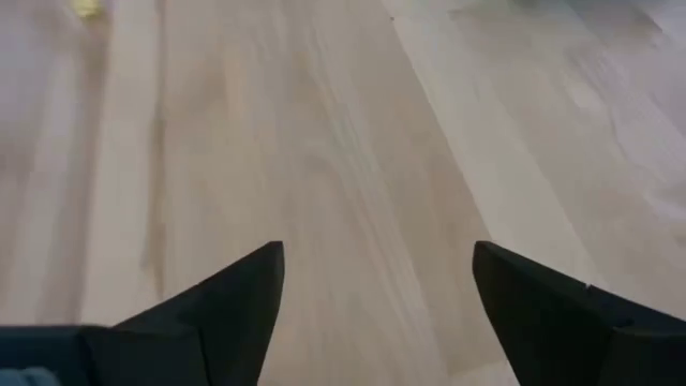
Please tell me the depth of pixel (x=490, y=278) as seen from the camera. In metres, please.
0.10

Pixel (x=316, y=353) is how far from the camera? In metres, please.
0.17

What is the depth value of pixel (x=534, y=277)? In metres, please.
0.08

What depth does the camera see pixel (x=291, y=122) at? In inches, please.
10

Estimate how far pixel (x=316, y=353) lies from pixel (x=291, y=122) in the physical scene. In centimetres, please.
15

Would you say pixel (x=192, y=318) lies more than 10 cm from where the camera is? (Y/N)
N

